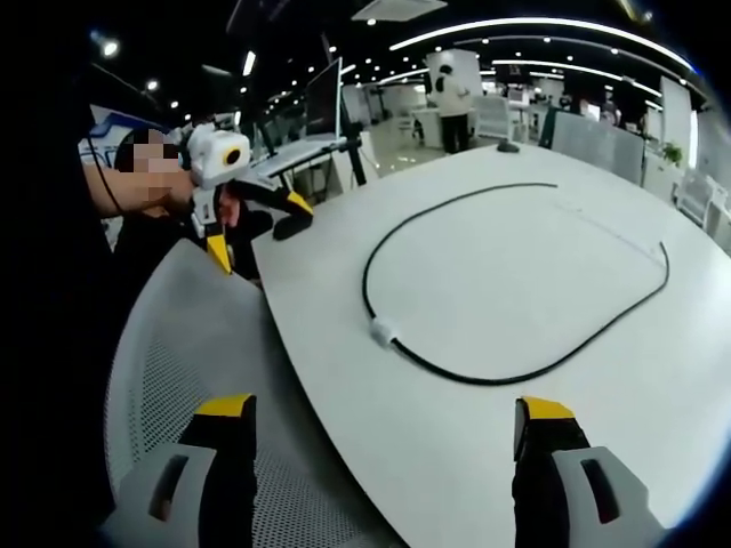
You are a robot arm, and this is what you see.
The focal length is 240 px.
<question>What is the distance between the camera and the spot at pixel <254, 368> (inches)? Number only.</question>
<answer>9.9</answer>
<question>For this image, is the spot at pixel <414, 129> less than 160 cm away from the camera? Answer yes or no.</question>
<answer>no</answer>
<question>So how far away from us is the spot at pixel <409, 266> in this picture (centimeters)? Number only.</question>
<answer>34.7</answer>
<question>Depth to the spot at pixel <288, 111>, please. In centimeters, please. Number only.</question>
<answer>402.8</answer>
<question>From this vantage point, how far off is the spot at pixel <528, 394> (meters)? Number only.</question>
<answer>0.175</answer>
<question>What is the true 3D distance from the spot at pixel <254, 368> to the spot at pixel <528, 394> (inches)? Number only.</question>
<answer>11.8</answer>
